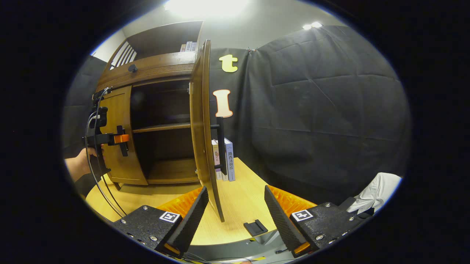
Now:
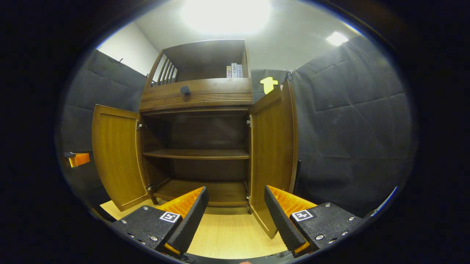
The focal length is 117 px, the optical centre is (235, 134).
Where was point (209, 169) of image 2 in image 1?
[163, 148]
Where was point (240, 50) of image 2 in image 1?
[197, 30]
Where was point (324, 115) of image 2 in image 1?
[281, 89]
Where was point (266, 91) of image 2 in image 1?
[223, 68]
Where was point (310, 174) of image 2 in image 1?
[268, 149]
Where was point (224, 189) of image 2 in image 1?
[177, 166]
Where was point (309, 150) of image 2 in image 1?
[265, 124]
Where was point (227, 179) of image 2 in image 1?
[181, 157]
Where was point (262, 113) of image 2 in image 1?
[194, 79]
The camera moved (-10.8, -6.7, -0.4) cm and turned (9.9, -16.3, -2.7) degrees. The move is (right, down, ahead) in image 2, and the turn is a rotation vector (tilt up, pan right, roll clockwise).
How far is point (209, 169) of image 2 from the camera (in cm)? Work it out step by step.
Same point in image 1: (163, 148)
Lens distortion: too large to triangulate
Estimated depth ~ 78.8 cm
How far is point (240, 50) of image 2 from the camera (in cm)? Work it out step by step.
Same point in image 1: (197, 30)
Lens distortion: too large to triangulate
Estimated depth ~ 61.2 cm
